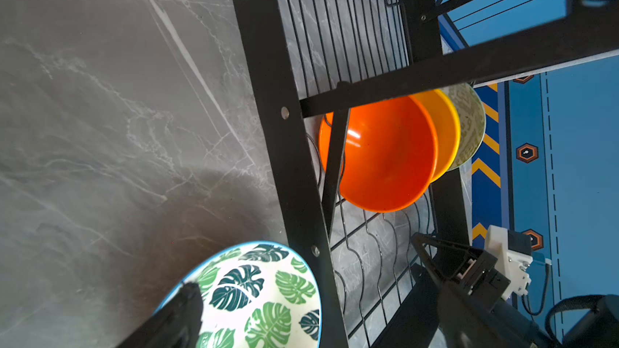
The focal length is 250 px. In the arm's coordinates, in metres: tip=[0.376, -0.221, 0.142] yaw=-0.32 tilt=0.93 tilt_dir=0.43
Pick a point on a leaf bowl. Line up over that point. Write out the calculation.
Leaf bowl: at (262, 305)
Where the gripper would land: (225, 252)
Offset right in the picture ≈ 0.041 m
Offset up in the picture ≈ -0.050 m
Picture right, in the arm's axes = (cos(yaw), sin(yaw)) = (cos(-0.32), sin(-0.32)) = (0.949, -0.315)
Picture up, in the arm's axes = (-sin(yaw), cos(yaw)) = (0.315, 0.949)
Move = offset right * picture right + offset up * picture up = 0.041 * (0.949, -0.315) + (-0.050) * (0.315, 0.949) = (0.023, -0.060) m
Target = tip + move = (0.376, -0.221) + (0.023, -0.060) = (0.399, -0.281) m
Distance to move = sqrt(0.023^2 + (-0.060)^2) = 0.064 m
Already lined up (within 0.02 m)? 0.064 >= 0.02, so no
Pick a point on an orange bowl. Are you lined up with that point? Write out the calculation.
Orange bowl: at (382, 154)
Where the gripper would land: (225, 252)
Offset right in the picture ≈ 0.146 m
Offset up in the picture ≈ 0.069 m
Picture right, in the arm's axes = (cos(yaw), sin(yaw)) = (cos(-0.32), sin(-0.32)) = (0.949, -0.315)
Picture up, in the arm's axes = (-sin(yaw), cos(yaw)) = (0.315, 0.949)
Move = offset right * picture right + offset up * picture up = 0.146 * (0.949, -0.315) + 0.069 * (0.315, 0.949) = (0.160, 0.019) m
Target = tip + move = (0.376, -0.221) + (0.160, 0.019) = (0.536, -0.202) m
Distance to move = sqrt(0.160^2 + 0.019^2) = 0.161 m
Lined up (within 0.02 m)? 0.161 >= 0.02, so no
